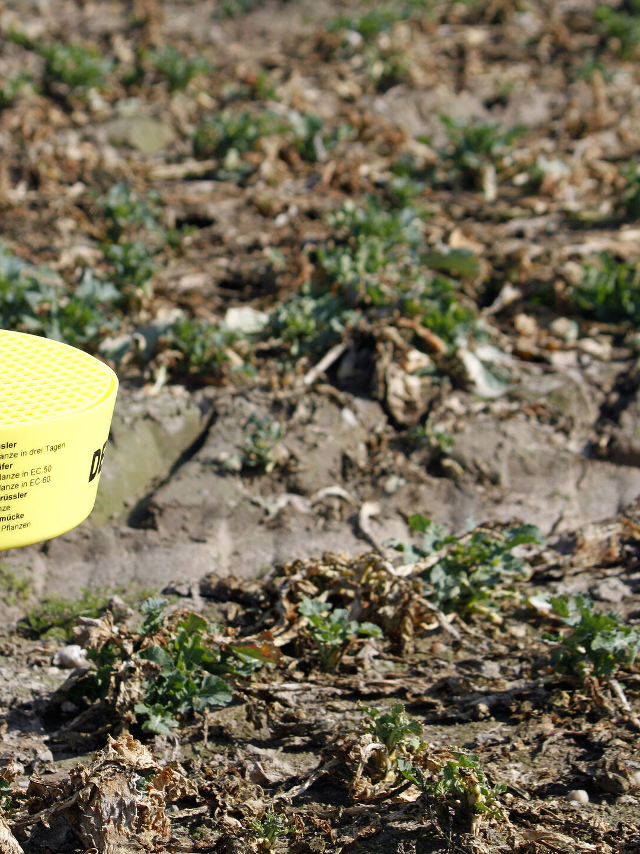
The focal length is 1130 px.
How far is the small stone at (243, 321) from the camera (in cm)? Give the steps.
Opposite edges: (224, 316), (267, 323)
True span ≈ 21.7 cm
Apparent span = √((267 - 224)² + (323 - 316)²) = 44 px
Distance from the camera = focal length · true span / apparent span = 1130 · 21.7 / 44 = 557.3 cm
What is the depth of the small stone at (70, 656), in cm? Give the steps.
Opposite edges: (51, 663), (89, 661)
True span ≈ 12.5 cm
Apparent span = √((89 - 51)² + (663 - 661)²) = 38 px
Distance from the camera = focal length · true span / apparent span = 1130 · 12.5 / 38 = 371.7 cm
